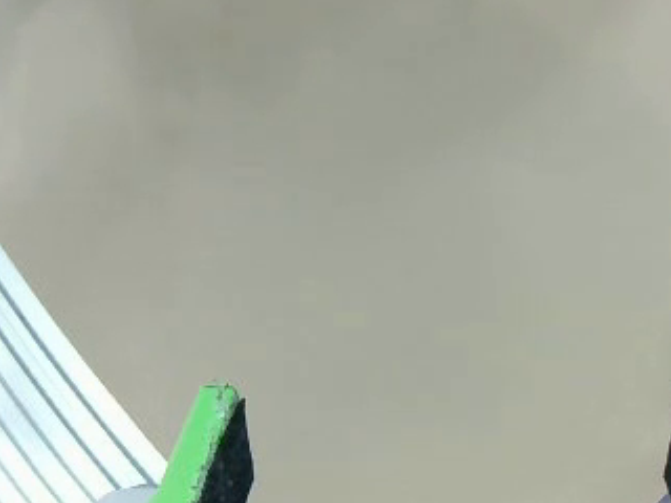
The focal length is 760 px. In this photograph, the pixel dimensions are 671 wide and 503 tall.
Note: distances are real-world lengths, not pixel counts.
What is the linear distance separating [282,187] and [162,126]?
10.6cm

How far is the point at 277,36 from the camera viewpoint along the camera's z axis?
1.831ft

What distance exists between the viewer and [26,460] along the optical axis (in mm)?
687

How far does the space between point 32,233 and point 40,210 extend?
1.9cm

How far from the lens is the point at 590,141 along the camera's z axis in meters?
0.518

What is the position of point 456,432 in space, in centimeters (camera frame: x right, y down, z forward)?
(8.0, 12.4, 50.3)

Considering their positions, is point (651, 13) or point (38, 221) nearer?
point (651, 13)

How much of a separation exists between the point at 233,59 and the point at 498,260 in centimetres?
24.8

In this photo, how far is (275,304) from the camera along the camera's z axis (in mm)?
530

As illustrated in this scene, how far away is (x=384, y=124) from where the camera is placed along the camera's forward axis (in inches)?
21.19

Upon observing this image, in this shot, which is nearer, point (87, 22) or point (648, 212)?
point (648, 212)

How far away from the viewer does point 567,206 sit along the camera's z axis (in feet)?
1.685

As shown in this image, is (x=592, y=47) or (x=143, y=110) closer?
(x=592, y=47)

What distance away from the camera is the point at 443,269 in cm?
51.9

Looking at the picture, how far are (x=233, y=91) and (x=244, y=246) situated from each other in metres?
0.117

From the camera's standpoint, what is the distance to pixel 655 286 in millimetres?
498

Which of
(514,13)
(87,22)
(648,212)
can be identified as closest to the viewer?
(648,212)

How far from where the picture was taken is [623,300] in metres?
0.500

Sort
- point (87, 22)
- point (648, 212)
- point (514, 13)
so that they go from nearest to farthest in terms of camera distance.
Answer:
1. point (648, 212)
2. point (514, 13)
3. point (87, 22)

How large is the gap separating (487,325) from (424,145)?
0.443 ft

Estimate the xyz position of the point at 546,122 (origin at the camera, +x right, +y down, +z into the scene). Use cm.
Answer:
(15.1, -9.3, 52.4)

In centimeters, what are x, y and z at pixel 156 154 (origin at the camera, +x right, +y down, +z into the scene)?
(-13.6, -7.2, 55.7)

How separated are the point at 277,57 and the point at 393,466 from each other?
1.009 ft
